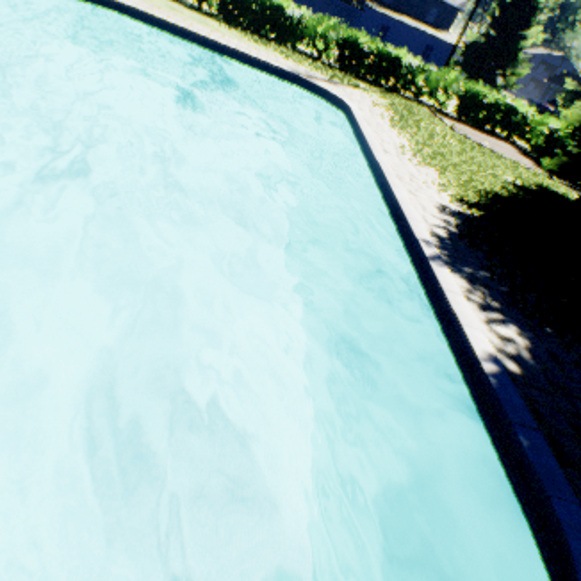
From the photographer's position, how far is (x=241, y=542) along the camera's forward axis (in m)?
5.90

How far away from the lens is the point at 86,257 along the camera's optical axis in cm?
940

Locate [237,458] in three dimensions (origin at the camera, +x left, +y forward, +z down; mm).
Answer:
(598, 6843, 1900)

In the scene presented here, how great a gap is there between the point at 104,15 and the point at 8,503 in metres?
17.4

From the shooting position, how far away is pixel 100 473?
5.95 metres

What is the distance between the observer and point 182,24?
19.4 meters

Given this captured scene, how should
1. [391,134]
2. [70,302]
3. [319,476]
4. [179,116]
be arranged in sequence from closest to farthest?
1. [319,476]
2. [70,302]
3. [391,134]
4. [179,116]

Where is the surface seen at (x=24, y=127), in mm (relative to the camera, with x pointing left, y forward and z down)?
(6383, 13467, -3966)

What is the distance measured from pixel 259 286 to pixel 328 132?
390 inches

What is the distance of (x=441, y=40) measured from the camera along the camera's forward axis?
179ft

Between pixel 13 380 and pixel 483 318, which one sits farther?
pixel 483 318

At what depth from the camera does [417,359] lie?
7.88 meters

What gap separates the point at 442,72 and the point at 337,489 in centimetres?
2431

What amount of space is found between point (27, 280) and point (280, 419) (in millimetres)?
4090

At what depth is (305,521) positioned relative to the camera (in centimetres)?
644

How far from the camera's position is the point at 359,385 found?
30.3 feet

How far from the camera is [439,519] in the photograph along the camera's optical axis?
6281mm

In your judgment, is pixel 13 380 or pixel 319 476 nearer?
pixel 13 380

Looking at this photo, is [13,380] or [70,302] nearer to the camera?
[13,380]

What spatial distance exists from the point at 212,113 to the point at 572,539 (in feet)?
60.4

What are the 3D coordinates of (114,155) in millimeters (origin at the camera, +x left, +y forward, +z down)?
(4415, 14184, -3450)

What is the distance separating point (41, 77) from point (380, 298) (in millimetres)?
14384

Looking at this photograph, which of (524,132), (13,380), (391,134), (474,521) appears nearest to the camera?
(474,521)
